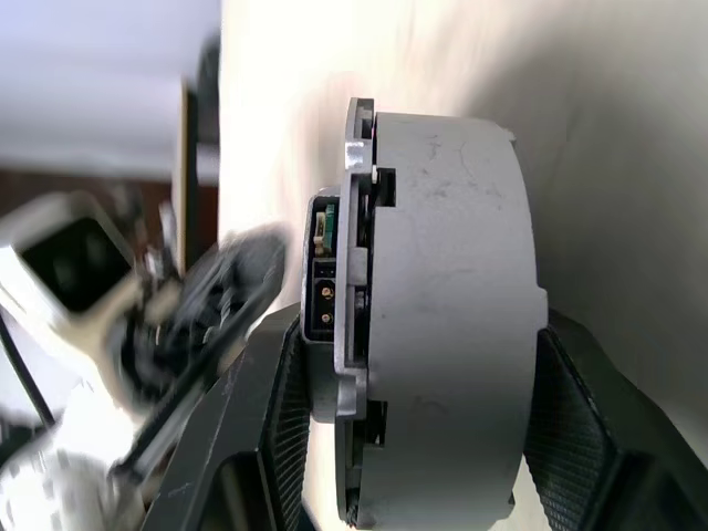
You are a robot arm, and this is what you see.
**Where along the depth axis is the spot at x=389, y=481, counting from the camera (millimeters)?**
It's 76 mm away.

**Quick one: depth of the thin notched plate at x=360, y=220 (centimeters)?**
Estimated at 7.9 cm.

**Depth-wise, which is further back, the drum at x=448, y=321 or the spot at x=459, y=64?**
It would be the spot at x=459, y=64.

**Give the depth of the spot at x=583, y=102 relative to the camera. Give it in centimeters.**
Its depth is about 9.6 cm.

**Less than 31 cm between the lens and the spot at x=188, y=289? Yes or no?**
yes

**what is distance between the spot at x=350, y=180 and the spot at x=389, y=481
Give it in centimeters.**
5.3 cm or so.

